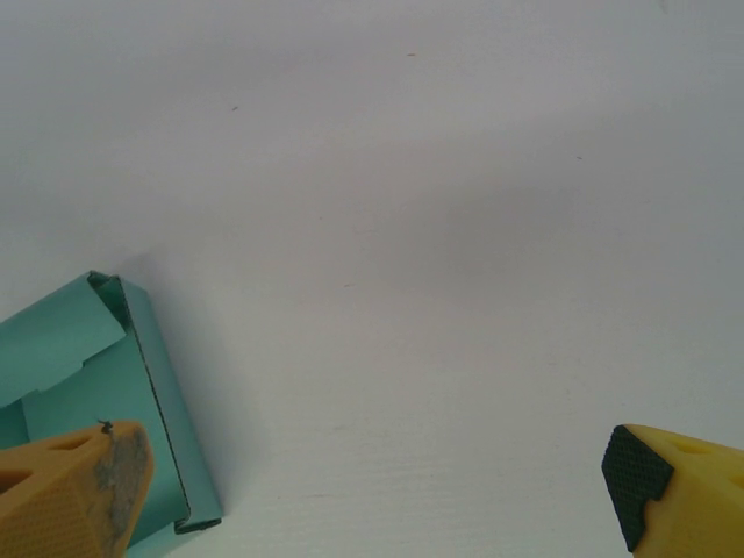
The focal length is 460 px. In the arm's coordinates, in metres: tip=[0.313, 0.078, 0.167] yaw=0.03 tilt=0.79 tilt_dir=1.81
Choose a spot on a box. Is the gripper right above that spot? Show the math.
Box: pixel (81, 372)
Where the gripper would land: (436, 435)
Error right in the picture ≈ -0.218 m
Error up in the picture ≈ 0.037 m
Picture right, in the arm's axes = (cos(yaw), sin(yaw)) = (cos(0.03), sin(0.03)) = (1.000, 0.030)
Picture up, in the arm's axes = (-sin(yaw), cos(yaw)) = (-0.030, 1.000)
Move = error right × picture right + error up × picture up = -0.218 × (1.000, 0.030) + 0.037 × (-0.030, 1.000) = (-0.219, 0.030) m
Target = tip + move = (0.313, 0.078) + (-0.219, 0.030) = (0.094, 0.108) m
Length of the move = √((-0.219)² + 0.030²) = 0.221 m
Lined up (within 0.02 m)? 0.221 ≥ 0.02, so no
